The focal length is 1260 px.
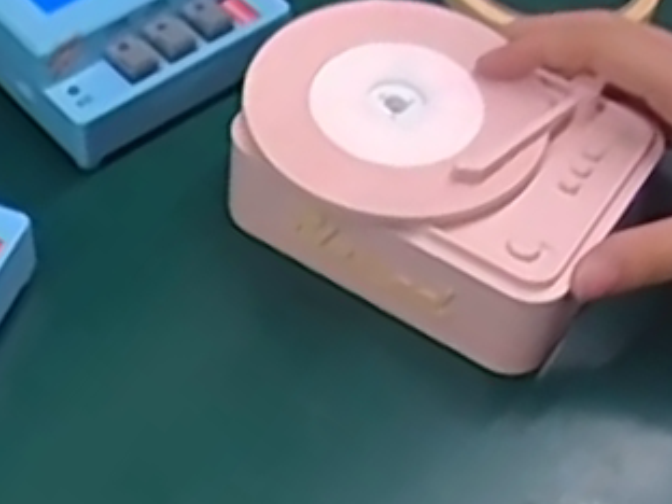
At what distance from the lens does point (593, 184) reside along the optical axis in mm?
421

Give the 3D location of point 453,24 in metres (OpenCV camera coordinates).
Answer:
(0.042, -0.082, 0.454)

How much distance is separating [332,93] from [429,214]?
60 mm

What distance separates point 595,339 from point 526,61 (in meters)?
0.101

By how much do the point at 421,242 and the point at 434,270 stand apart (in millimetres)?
10

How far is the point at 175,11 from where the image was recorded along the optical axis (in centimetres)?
46.9

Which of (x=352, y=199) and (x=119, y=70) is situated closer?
(x=352, y=199)

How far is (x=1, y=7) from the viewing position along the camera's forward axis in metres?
0.449

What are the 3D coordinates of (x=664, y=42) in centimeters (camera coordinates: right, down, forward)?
(10.7, -6.9, 41.7)

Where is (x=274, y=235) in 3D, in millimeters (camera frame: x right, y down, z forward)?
(-22, -6, 441)

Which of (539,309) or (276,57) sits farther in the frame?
(276,57)

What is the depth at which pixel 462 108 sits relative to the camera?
427 mm

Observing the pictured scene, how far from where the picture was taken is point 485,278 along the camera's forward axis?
0.395m

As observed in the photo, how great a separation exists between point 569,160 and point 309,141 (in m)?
0.088

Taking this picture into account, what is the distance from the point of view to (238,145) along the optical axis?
0.421m

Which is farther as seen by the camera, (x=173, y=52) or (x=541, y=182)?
(x=173, y=52)

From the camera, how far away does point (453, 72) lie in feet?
1.431

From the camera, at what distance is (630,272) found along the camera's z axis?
1.284 feet

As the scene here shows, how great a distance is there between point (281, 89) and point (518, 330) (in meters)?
0.112

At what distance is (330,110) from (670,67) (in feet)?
0.362

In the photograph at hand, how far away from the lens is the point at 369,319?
43.8cm
